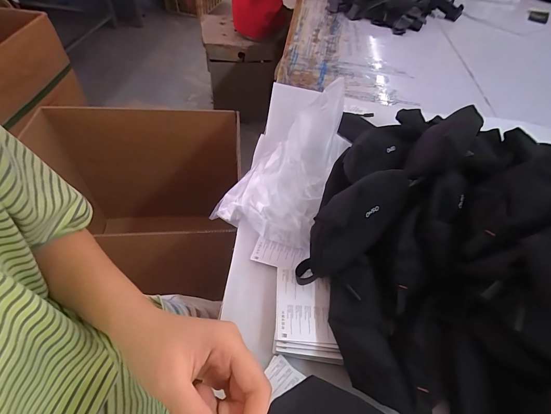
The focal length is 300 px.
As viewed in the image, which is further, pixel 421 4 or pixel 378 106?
pixel 421 4

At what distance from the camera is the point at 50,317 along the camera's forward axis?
223mm

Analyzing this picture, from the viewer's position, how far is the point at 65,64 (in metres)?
1.43

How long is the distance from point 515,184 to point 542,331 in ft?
0.59

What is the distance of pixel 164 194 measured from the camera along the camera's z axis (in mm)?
1410

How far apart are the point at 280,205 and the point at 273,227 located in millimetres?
36

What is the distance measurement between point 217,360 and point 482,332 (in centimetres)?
31.9

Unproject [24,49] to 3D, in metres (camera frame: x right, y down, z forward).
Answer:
(-1.133, -0.711, 1.344)

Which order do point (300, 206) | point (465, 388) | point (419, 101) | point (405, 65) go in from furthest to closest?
point (405, 65), point (419, 101), point (300, 206), point (465, 388)

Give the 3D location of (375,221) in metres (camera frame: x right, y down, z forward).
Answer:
(0.133, 0.019, 0.398)

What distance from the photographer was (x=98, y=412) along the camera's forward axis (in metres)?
0.25

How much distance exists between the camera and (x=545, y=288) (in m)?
0.29

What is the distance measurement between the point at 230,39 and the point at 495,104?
4.380ft

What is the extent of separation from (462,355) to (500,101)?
126.1 cm

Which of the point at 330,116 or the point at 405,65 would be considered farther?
the point at 405,65

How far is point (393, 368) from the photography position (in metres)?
0.31

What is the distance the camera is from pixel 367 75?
88.8 centimetres

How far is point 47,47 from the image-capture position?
4.472 feet

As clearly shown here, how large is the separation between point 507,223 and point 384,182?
150 millimetres

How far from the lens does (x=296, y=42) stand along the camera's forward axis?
1000mm

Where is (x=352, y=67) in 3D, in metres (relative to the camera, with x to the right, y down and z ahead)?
(0.233, -0.422, 0.906)

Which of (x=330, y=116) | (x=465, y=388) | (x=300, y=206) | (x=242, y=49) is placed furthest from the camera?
(x=242, y=49)

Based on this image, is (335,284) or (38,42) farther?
(38,42)
